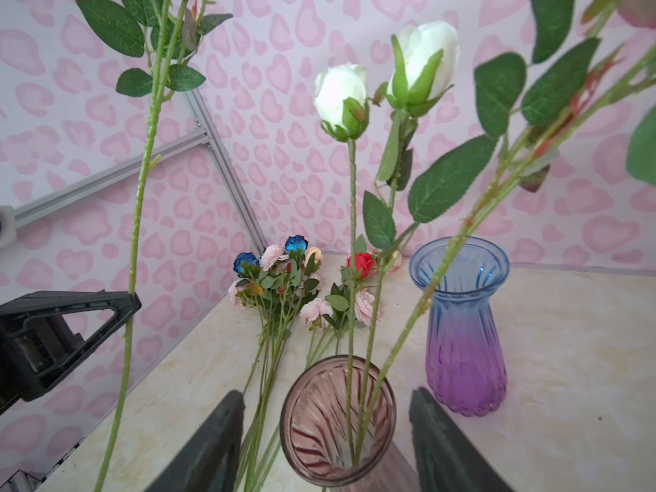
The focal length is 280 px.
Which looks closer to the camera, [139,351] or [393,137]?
[393,137]

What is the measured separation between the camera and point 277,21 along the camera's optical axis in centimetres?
58.1

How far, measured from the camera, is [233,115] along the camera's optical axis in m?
0.767

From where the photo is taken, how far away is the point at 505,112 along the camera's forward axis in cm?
12.5

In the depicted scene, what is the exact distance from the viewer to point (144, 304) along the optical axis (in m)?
0.710

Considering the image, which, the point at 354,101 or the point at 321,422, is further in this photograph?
the point at 321,422

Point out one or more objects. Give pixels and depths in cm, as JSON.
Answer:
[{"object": "dusky pink vase", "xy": [317, 425], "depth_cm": 25.0}]

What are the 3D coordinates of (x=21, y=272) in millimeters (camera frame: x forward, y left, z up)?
(528, 598, -49)

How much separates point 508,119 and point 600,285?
53.9 cm

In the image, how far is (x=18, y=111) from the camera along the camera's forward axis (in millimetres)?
516

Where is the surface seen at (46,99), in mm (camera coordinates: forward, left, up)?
(547, 567, 275)

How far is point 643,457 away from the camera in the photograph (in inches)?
11.90

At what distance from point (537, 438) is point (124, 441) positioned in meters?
0.679

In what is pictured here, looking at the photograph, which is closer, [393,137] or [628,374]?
[393,137]

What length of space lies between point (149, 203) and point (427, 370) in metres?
0.738

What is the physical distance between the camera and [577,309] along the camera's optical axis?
459 millimetres

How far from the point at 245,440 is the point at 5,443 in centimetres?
49.2

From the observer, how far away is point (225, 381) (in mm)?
555
